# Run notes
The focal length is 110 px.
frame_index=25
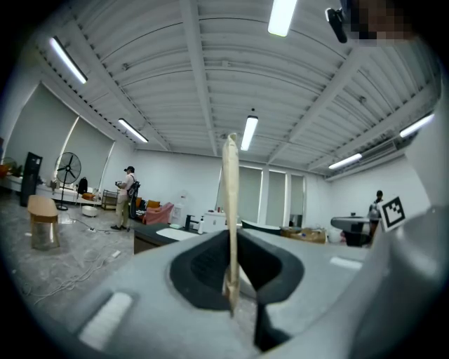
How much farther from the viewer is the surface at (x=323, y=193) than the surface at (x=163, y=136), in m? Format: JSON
{"answer_m": 0.58}
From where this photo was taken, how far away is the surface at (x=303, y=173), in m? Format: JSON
{"answer_m": 3.93}
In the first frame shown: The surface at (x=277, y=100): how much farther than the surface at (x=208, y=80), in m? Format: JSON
{"answer_m": 0.22}
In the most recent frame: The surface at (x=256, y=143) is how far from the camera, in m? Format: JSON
{"answer_m": 3.00}
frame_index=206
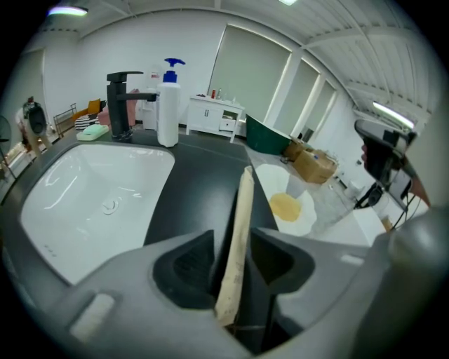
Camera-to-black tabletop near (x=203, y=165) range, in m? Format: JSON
{"answer_m": 0.22}
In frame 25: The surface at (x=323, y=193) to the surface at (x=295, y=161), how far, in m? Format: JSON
{"answer_m": 2.04}
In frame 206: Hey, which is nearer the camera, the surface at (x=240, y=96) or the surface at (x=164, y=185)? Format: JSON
{"answer": "surface at (x=164, y=185)"}
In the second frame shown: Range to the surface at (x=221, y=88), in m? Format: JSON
{"answer_m": 1.92}
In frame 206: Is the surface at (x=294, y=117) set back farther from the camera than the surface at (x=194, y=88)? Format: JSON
{"answer": true}
